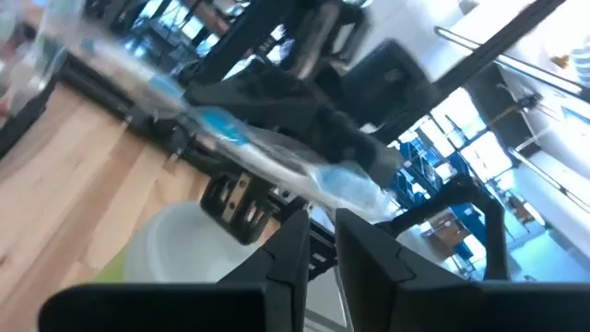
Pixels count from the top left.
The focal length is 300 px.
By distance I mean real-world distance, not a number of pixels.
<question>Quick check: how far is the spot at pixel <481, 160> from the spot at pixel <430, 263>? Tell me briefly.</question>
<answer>Straight line: 570.1 cm.</answer>
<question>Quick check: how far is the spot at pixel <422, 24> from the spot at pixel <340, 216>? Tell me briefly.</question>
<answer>Straight line: 467.8 cm.</answer>
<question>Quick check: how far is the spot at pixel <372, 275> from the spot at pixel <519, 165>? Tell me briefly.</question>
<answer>Straight line: 588.5 cm.</answer>
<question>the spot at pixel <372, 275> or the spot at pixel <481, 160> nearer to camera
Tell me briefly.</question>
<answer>Should be the spot at pixel <372, 275>.</answer>
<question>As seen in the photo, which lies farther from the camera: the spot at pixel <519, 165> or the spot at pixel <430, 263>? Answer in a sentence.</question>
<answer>The spot at pixel <519, 165>, it's more distant.</answer>
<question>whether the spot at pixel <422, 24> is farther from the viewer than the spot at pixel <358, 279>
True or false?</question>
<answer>true</answer>
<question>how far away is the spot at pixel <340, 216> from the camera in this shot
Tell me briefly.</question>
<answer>Roughly 9.8 cm from the viewpoint.</answer>
